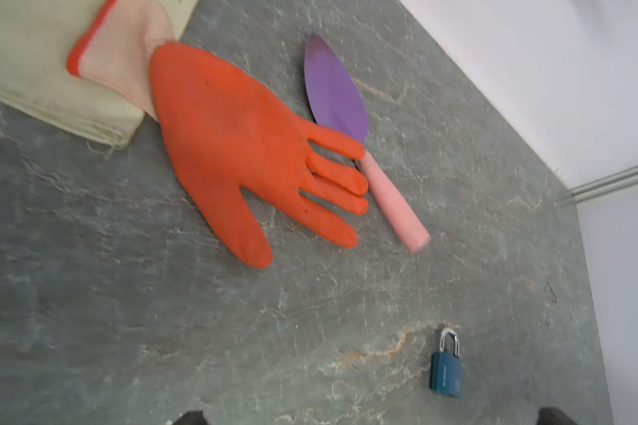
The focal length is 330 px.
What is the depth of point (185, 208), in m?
0.213
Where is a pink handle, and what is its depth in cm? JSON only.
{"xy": [413, 234], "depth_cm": 30.6}
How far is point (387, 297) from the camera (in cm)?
31.3
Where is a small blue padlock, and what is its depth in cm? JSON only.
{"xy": [445, 363], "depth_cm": 32.5}
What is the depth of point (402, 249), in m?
0.343
